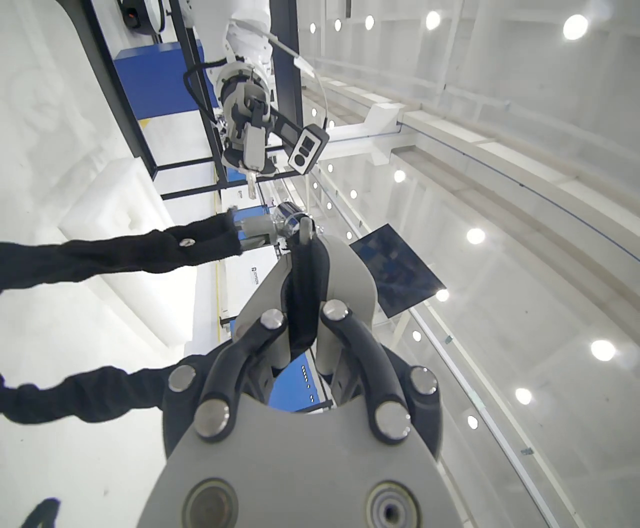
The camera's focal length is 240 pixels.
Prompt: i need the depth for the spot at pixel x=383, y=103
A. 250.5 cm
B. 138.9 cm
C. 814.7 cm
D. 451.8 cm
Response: D.

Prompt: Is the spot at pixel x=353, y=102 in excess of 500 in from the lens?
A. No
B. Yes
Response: A.

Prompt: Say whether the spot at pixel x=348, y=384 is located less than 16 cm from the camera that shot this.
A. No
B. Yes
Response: B.

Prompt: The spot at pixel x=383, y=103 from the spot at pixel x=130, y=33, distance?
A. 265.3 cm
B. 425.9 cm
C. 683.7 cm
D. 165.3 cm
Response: B.

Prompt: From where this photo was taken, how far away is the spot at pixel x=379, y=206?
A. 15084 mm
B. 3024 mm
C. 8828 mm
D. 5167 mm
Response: D.

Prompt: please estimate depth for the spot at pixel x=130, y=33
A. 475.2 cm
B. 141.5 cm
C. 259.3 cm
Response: B.

